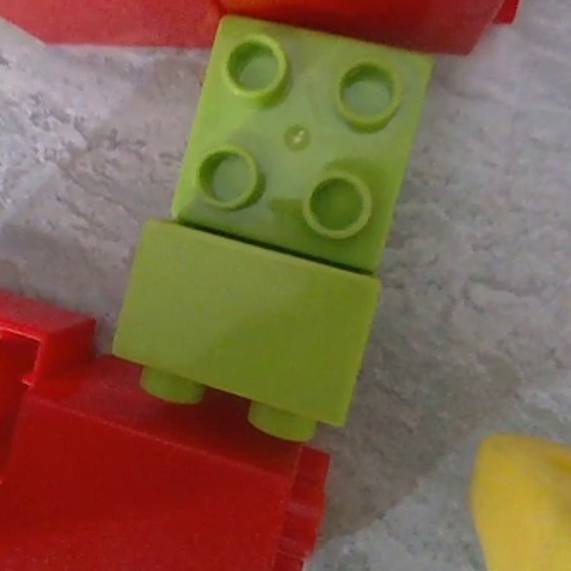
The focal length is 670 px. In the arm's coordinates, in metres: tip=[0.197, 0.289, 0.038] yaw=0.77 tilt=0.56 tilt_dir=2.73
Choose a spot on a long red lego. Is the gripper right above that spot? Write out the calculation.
Long red lego: at (152, 513)
Going straight down, the gripper lands at: (224, 471)
Gap right in the image ≈ -0.008 m
Gap up in the image ≈ -0.004 m
Image right, in the arm's axes = (cos(yaw), sin(yaw)) = (cos(0.77), sin(0.77)) = (0.718, 0.696)
Image up, in the arm's axes = (-sin(yaw), cos(yaw)) = (-0.696, 0.718)
Move = gap right × image right + gap up × image up = -0.008 × (0.718, 0.696) + (-0.004) × (-0.696, 0.718) = (-0.003, -0.008) m
Goal = tip + move = (0.197, 0.289) + (-0.003, -0.008) = (0.194, 0.281) m
Distance to move = √((-0.003)² + (-0.008)²) = 0.009 m
Lined up (within 0.02 m)? 0.009 < 0.02, so yes
